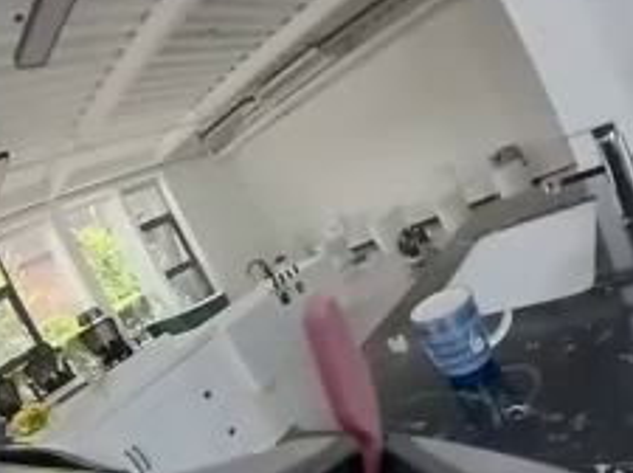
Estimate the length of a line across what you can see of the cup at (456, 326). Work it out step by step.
Physical size ≈ 8.6 cm
Edge pixels: (437, 366), (471, 298)
Size in the image = √((471 − 437)² + (366 − 298)²) = 76 px
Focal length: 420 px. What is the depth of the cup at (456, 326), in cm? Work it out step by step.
Depth = focal length × physical size ÷ size in the image = 420 × 8.6 ÷ 76 = 47.5 cm
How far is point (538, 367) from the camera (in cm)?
43.1
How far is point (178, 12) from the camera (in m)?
2.621
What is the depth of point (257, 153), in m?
6.660
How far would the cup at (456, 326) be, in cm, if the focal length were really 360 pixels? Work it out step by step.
Depth = focal length × physical size ÷ size in the image = 360 × 8.6 ÷ 76 = 40.7 cm
